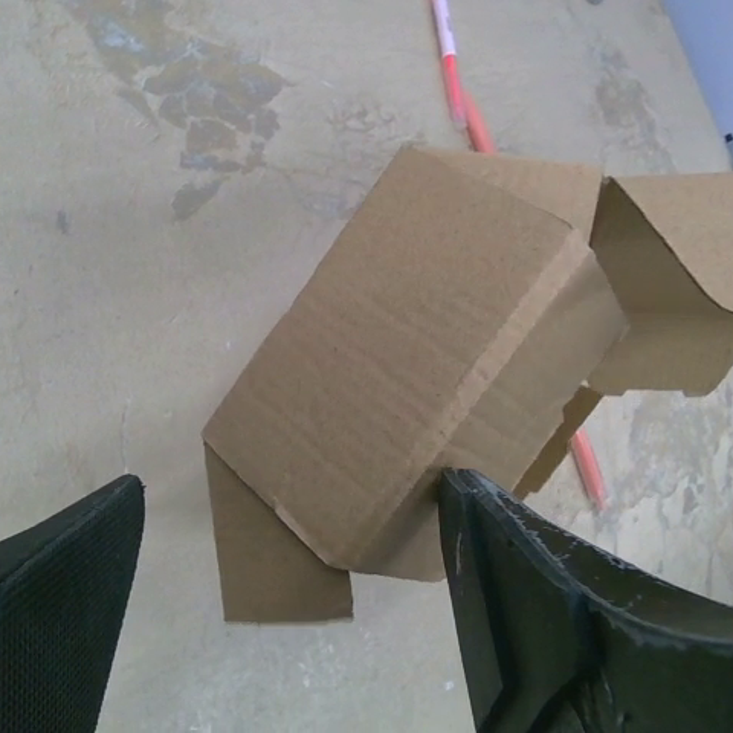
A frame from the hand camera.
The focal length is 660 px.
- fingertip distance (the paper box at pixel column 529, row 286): 7 cm
